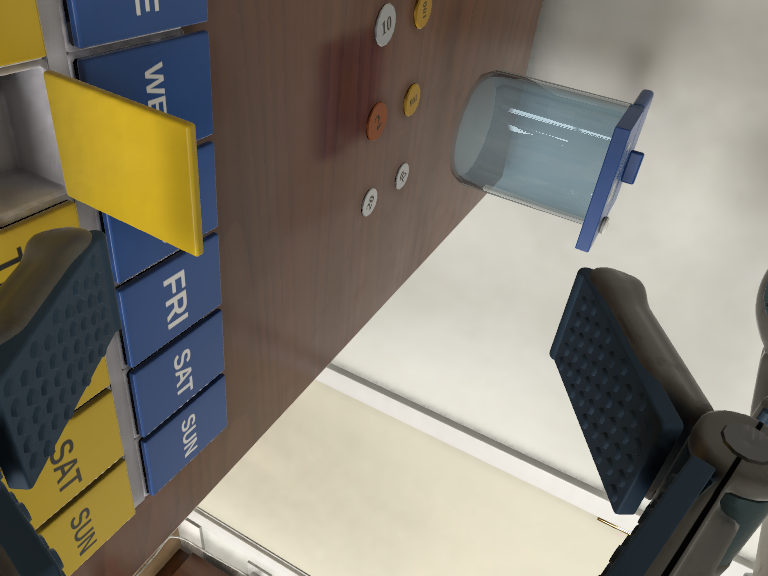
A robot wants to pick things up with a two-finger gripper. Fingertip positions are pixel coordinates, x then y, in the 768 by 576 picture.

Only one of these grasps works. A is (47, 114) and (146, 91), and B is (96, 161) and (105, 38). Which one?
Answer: A

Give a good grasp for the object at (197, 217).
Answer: [[81, 27], [131, 262]]

